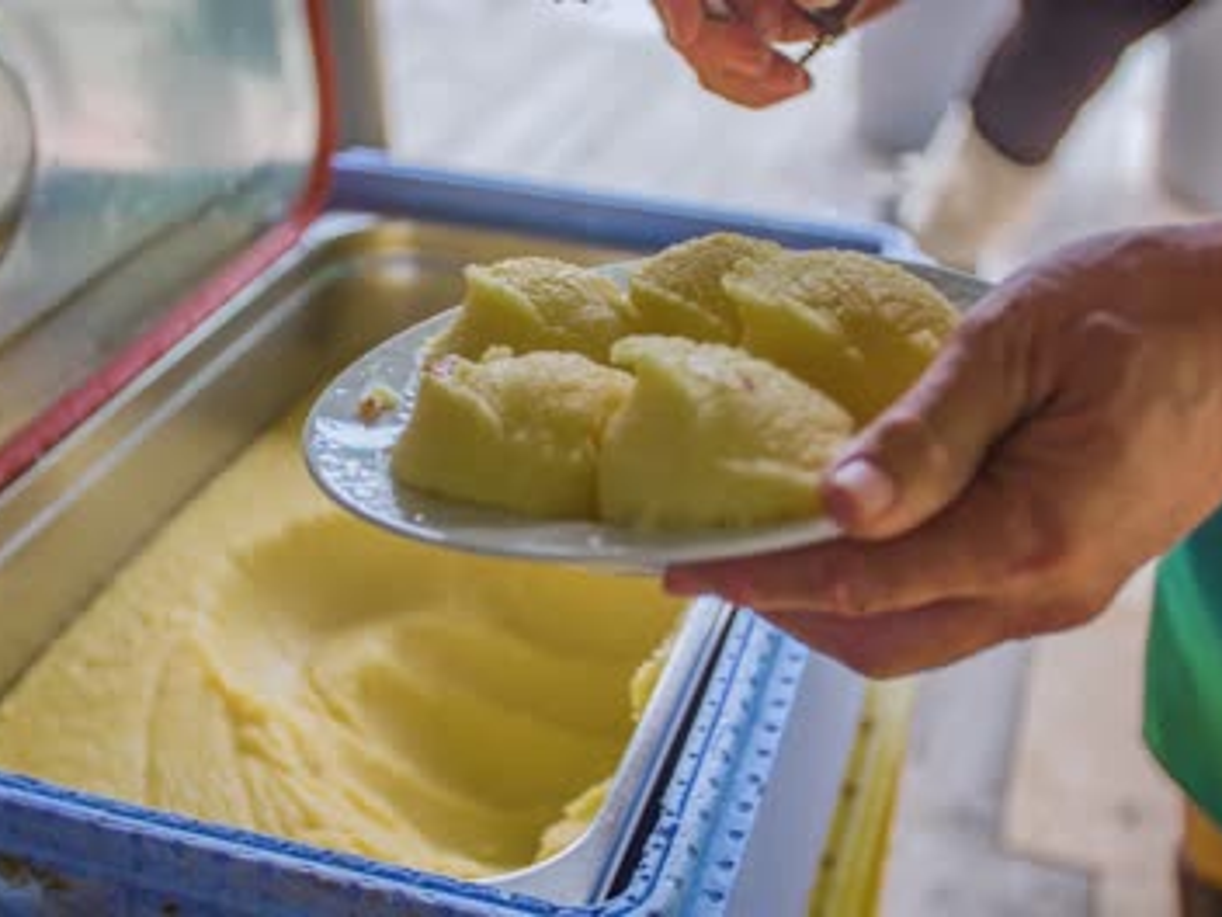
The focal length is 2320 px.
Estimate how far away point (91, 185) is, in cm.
113.1
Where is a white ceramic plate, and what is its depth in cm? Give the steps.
Location: (501, 533)
Edges: (307, 456), (834, 526)
Span in the image = √((834 - 307)² + (526 - 456)²) = 532 px
Physical span ≈ 18.0 cm
Distance from the camera = focal length · physical span / span in the image = 2320 · 18.0 / 532 = 78.5 cm
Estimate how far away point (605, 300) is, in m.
0.827
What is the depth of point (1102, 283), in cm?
77.9
